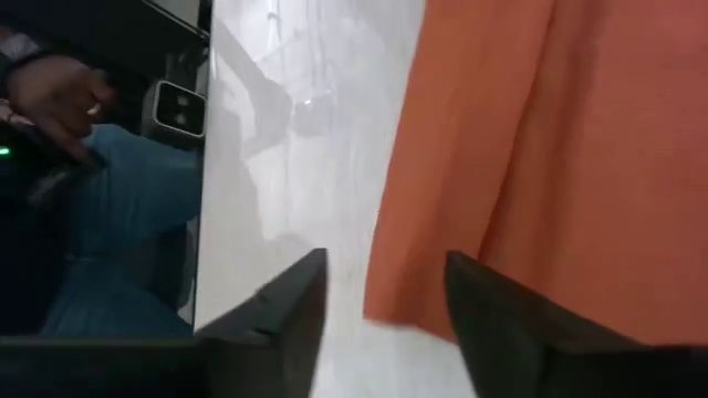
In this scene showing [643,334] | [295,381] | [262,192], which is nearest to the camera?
[295,381]

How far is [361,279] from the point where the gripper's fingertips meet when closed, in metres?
0.078

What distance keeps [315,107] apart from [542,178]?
148 millimetres

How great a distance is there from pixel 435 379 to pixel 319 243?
0.307 feet

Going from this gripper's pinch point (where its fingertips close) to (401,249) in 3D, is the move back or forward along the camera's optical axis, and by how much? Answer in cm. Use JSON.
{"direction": "forward", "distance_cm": 3.6}

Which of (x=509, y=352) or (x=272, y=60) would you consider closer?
(x=509, y=352)

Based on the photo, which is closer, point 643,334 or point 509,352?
point 509,352

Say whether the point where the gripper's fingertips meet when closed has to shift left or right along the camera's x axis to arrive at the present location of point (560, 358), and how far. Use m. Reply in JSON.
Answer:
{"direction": "right", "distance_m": 0.022}

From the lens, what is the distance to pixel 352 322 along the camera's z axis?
181mm

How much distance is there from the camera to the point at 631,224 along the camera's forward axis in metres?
0.119

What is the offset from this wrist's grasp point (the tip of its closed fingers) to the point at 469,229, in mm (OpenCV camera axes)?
(35, -7, 33)

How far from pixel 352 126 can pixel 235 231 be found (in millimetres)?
118

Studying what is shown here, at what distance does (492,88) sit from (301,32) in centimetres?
17.2

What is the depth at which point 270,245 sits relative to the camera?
233mm

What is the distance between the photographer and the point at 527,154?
0.144 metres

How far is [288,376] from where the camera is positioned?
6.3cm

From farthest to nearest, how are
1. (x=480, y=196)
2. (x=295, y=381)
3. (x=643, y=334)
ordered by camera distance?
(x=480, y=196) > (x=643, y=334) > (x=295, y=381)

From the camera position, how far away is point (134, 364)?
1.40 inches

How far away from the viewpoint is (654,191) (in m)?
0.118

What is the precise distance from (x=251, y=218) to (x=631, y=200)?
21.1 cm

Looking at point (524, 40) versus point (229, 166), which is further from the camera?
point (229, 166)

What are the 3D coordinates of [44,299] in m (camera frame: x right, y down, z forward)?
(-0.508, 0.160, 0.584)

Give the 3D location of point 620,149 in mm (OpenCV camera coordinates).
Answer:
(94, -18, 127)

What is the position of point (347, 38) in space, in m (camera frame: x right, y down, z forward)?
(-0.004, -0.106, 0.233)

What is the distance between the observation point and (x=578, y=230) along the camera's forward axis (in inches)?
5.04

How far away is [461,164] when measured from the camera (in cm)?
14.5
